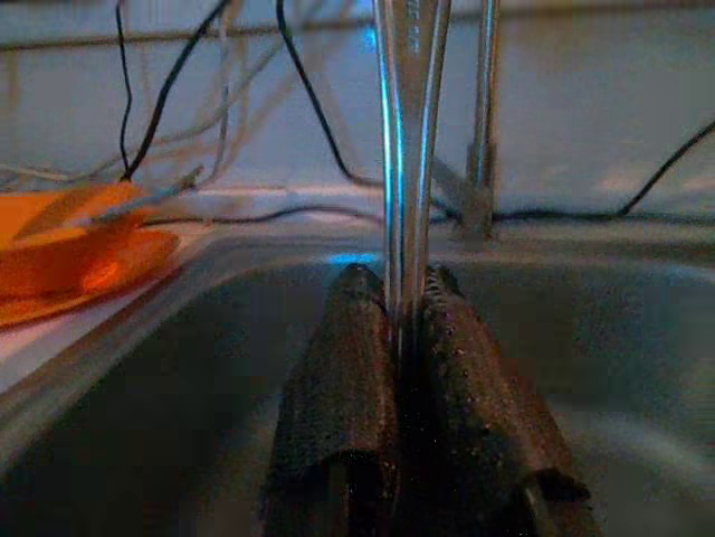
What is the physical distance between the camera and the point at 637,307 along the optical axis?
364 millimetres

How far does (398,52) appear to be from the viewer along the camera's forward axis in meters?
0.082

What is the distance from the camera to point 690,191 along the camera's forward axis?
1.374ft

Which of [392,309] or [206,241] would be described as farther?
[206,241]

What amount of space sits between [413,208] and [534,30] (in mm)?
391

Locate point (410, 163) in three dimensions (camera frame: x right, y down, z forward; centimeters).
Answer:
(1.0, -1.8, 8.2)

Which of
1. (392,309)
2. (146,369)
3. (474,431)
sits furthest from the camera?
(146,369)

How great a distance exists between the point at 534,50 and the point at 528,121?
61 millimetres

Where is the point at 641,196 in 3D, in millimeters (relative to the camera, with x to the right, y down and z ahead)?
(277, -63, 427)

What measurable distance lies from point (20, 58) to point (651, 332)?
0.678 m

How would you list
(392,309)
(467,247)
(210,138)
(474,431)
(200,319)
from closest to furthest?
(474,431) < (392,309) < (200,319) < (467,247) < (210,138)

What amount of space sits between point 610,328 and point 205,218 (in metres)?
0.422

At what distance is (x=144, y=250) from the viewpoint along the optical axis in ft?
1.247

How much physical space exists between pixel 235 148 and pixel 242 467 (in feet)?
1.044

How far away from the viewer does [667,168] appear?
16.29 inches

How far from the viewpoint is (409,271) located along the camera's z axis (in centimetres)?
8.1

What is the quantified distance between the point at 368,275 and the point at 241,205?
440 mm

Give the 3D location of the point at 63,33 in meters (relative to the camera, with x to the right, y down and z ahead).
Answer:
(-0.296, -0.234, 0.458)

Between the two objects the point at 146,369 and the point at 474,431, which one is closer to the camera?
the point at 474,431

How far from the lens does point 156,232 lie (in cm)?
40.4

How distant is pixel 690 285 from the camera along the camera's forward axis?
0.343m

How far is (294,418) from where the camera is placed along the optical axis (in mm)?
61

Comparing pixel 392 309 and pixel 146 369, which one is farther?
pixel 146 369
